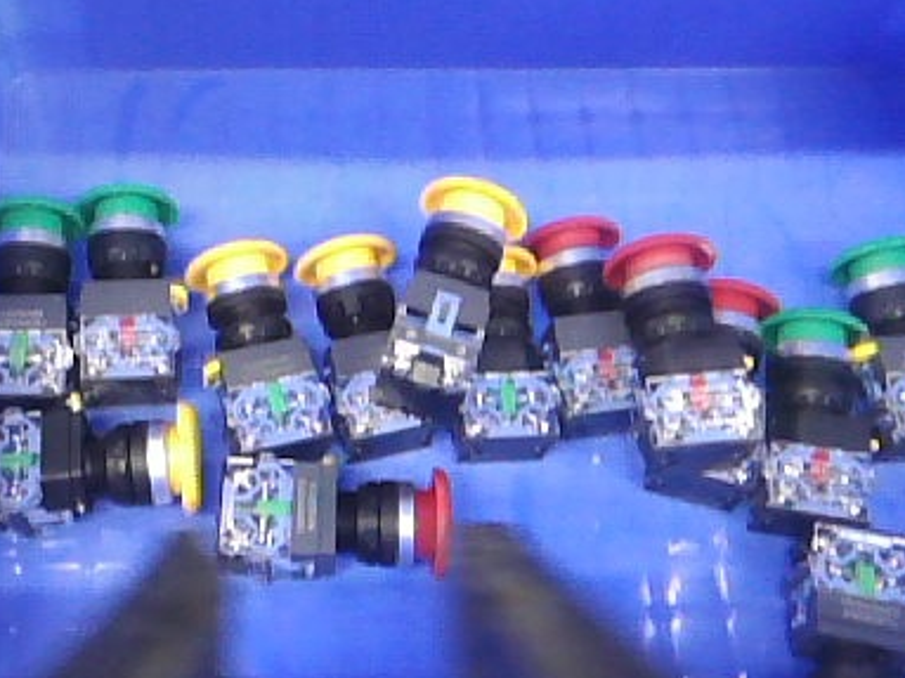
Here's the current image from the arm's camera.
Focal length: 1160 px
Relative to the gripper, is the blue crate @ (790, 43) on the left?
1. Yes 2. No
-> 2
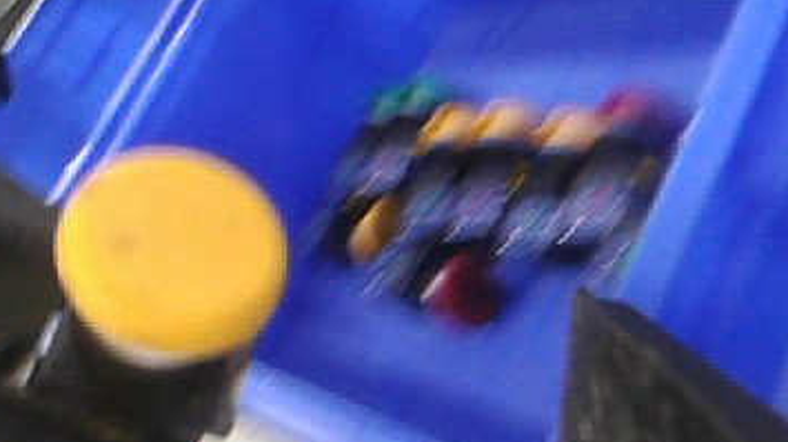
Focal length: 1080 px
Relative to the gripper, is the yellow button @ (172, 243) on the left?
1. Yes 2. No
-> 1
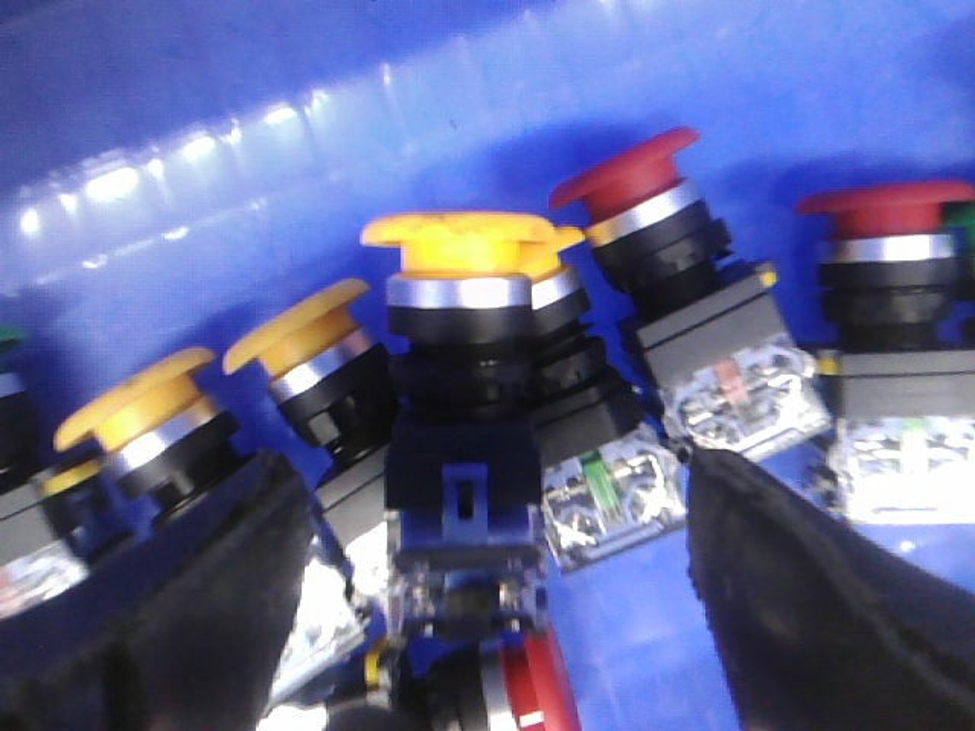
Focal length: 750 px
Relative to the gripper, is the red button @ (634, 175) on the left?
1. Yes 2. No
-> 2
